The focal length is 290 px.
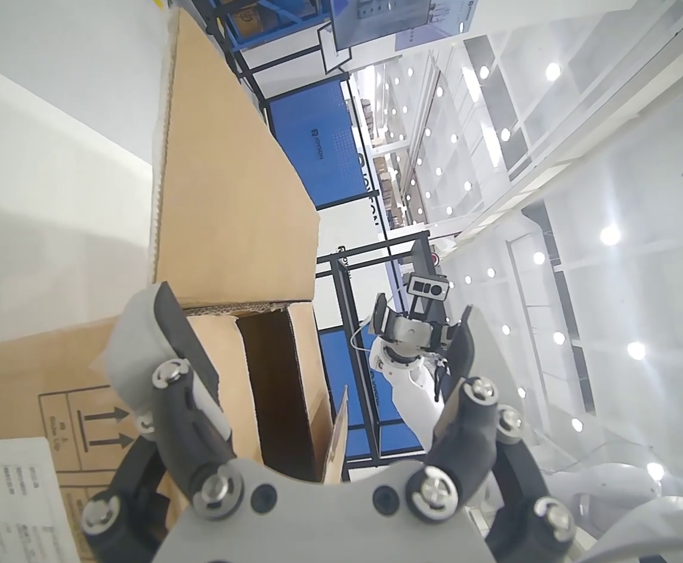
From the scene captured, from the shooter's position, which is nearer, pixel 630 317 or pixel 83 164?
pixel 83 164

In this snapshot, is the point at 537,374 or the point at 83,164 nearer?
the point at 83,164

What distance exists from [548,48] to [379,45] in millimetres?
2544

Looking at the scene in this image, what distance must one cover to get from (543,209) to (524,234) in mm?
496

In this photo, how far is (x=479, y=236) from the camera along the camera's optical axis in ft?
19.59

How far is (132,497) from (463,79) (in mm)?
5872

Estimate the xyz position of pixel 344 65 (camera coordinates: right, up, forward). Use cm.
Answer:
(3.2, 227.1, 305.4)

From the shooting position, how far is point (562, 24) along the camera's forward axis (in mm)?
3414

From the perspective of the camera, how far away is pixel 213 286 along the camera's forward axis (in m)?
0.14

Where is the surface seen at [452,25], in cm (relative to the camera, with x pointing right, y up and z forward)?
(117.1, 269.2, 303.1)

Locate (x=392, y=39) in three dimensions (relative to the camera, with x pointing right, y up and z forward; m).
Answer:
(0.524, 2.463, 2.949)

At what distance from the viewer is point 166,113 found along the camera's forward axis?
0.10 m

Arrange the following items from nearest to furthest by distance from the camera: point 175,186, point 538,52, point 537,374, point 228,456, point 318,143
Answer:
point 228,456 < point 175,186 < point 318,143 < point 538,52 < point 537,374

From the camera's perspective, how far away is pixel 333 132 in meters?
3.28

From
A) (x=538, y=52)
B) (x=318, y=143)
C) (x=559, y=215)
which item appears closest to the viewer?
(x=318, y=143)

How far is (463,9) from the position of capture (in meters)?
2.85

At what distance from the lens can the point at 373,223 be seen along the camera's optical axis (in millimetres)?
3143

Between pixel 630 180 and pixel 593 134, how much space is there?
753 mm

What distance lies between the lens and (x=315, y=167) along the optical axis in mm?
3271

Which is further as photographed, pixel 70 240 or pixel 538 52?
pixel 538 52

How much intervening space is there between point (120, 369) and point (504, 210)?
5836 mm

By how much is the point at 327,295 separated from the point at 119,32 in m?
2.54

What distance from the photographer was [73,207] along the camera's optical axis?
23.0 cm
